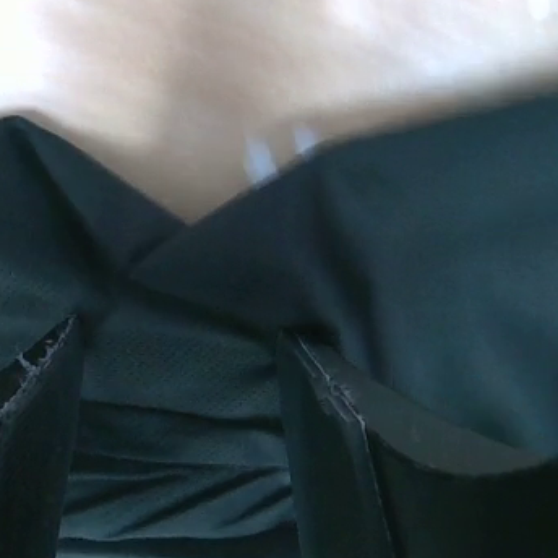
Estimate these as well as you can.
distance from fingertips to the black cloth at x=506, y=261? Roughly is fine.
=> 8 centimetres.
